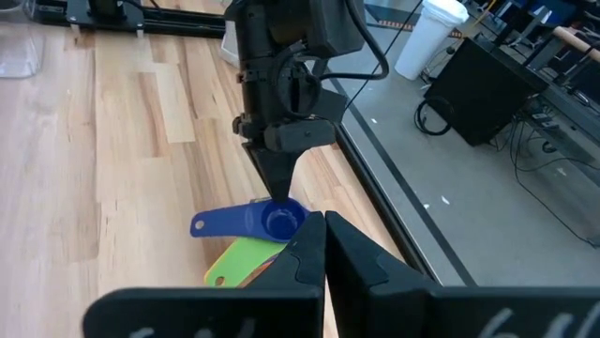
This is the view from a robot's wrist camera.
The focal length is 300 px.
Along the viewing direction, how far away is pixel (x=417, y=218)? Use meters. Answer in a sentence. From the lens, pixel (x=417, y=218) is about 1.676 meters away.
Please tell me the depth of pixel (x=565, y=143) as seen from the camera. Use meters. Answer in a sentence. The z-distance from the camera to pixel (x=565, y=143) is 2.177 meters.
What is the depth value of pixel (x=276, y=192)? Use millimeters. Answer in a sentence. Relative to the camera, pixel (x=276, y=192) sits at a depth of 333 millimeters.
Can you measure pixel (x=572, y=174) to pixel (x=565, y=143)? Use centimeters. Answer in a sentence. The vector from pixel (x=572, y=174) to pixel (x=565, y=143) has a length of 49.8 centimeters.
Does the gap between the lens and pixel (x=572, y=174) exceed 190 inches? no
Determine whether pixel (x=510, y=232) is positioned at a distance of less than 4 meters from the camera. yes
